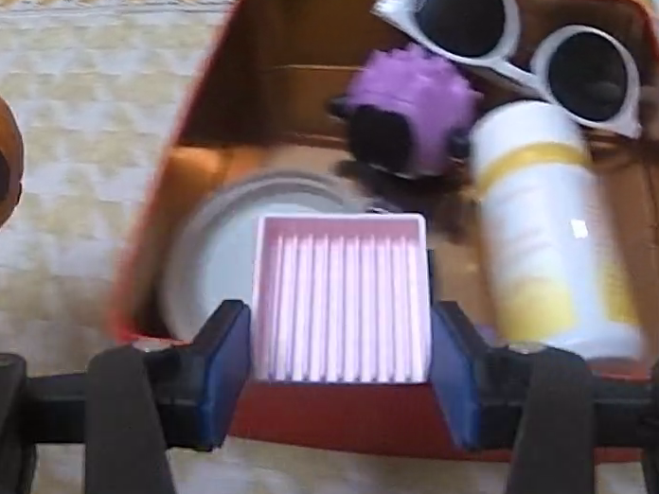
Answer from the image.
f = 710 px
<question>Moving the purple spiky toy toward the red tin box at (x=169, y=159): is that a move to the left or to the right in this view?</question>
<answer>left</answer>
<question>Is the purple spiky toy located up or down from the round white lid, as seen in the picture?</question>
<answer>up</answer>
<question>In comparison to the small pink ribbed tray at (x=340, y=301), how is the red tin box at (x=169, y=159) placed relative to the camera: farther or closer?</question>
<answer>farther</answer>
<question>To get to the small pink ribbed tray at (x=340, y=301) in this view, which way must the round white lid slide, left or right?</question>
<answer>right</answer>
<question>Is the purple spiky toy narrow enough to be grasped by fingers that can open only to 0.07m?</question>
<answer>yes</answer>
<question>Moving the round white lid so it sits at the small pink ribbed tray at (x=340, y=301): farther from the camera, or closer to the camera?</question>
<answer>closer</answer>
